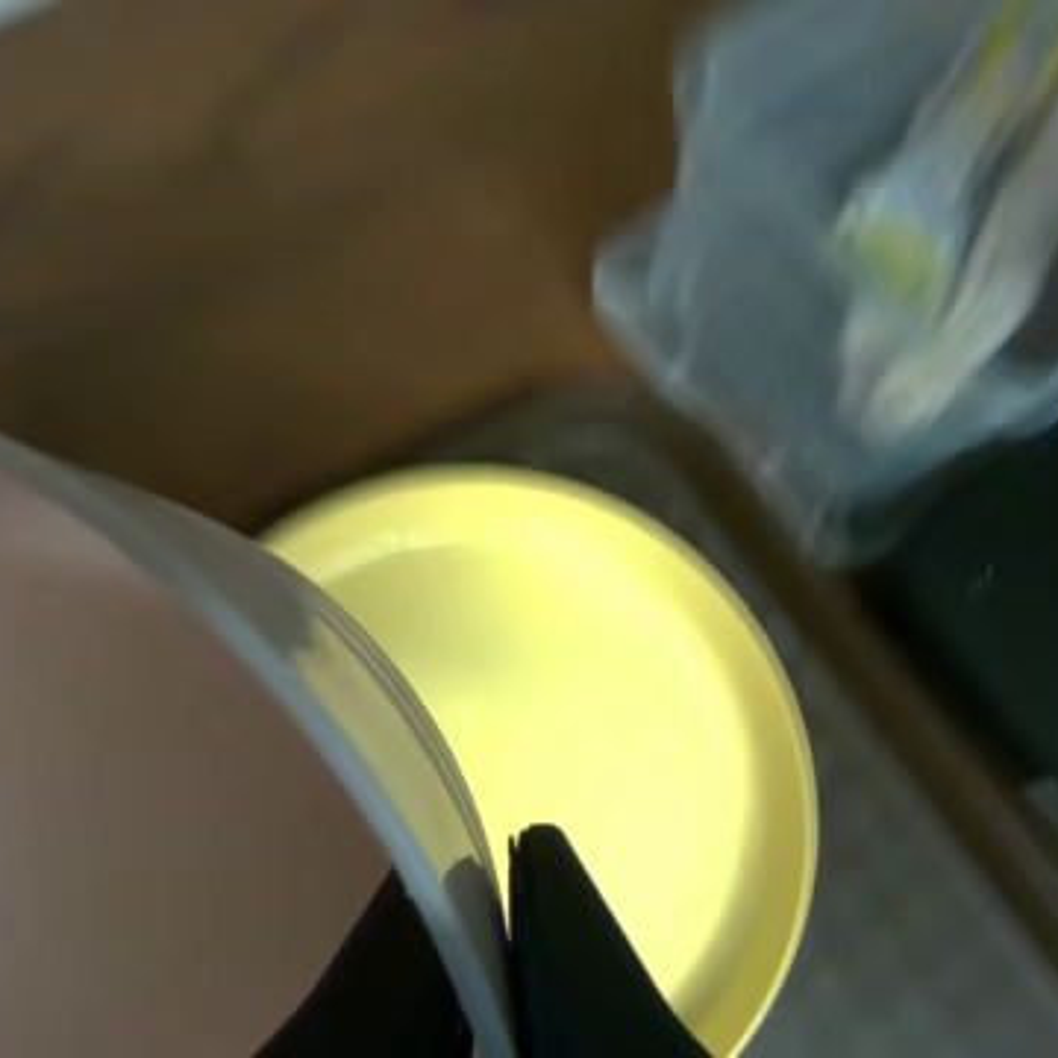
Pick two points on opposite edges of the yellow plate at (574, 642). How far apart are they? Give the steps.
Actual size ~ 16.9 cm
Opposite edges: (435, 471), (784, 969)
Size in pixels = sqrt((784 - 435)**2 + (969 - 471)**2) = 608 px
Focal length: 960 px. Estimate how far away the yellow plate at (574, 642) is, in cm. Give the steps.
Distance = focal length * actual size / size in pixels = 960 * 16.9 / 608 = 26.7 cm
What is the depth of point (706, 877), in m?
0.273
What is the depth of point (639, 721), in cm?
28.8
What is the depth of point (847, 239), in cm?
32.8
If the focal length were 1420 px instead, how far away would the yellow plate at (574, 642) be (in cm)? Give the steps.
Distance = focal length * actual size / size in pixels = 1420 * 16.9 / 608 = 39.5 cm
